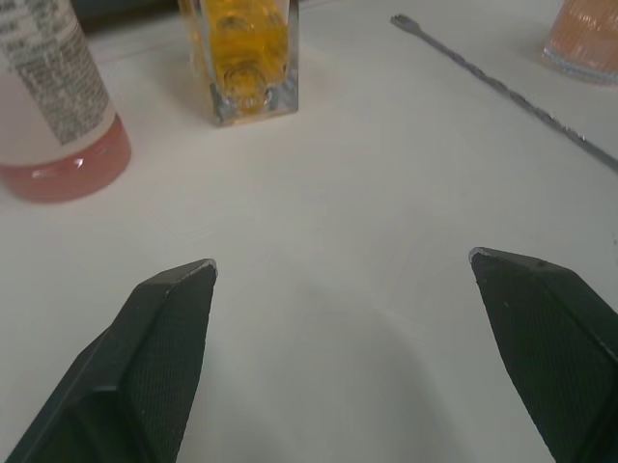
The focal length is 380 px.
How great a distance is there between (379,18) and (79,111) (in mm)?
251

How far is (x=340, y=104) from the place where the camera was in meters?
0.228

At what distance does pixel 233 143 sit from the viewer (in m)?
0.203

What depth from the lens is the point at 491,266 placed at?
9.2 cm

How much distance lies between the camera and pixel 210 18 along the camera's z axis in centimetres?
18.2

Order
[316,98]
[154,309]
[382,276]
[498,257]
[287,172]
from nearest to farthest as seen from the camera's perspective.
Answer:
[154,309] < [498,257] < [382,276] < [287,172] < [316,98]

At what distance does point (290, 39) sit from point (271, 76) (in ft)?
0.073

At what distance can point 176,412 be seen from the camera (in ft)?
0.234

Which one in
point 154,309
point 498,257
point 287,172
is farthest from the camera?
point 287,172

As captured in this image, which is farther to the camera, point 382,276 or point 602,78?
point 602,78

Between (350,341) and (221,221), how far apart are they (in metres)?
0.076

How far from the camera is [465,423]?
0.363 ft

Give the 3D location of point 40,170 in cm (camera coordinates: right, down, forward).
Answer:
(-11.9, -2.7, 16.5)

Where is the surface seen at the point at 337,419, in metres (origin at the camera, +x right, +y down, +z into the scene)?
(0.008, 0.057, 0.114)

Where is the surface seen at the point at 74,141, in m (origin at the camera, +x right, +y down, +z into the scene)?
(-0.102, -0.039, 0.162)

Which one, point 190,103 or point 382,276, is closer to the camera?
point 382,276

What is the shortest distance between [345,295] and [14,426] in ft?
0.361

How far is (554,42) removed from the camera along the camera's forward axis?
0.268m

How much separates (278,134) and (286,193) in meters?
0.047

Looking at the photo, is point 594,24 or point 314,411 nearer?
point 314,411

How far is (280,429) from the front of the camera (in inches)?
4.41

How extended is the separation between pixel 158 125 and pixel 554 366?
0.693ft

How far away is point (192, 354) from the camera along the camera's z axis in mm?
81
